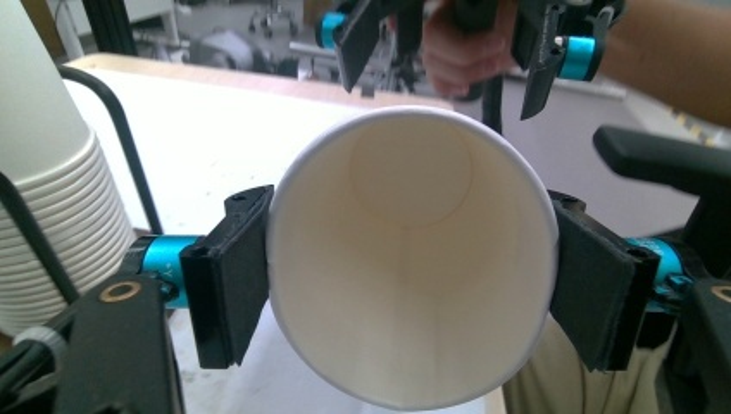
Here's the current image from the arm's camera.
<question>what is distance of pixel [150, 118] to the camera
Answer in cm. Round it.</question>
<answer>43</answer>
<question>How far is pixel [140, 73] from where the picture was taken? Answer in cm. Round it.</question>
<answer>55</answer>
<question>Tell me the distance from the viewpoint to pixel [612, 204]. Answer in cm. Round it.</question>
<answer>138</answer>
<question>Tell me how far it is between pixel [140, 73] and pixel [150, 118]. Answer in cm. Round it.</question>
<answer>17</answer>
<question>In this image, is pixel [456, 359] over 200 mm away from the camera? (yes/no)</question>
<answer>no</answer>
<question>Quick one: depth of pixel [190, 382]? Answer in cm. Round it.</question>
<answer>20</answer>
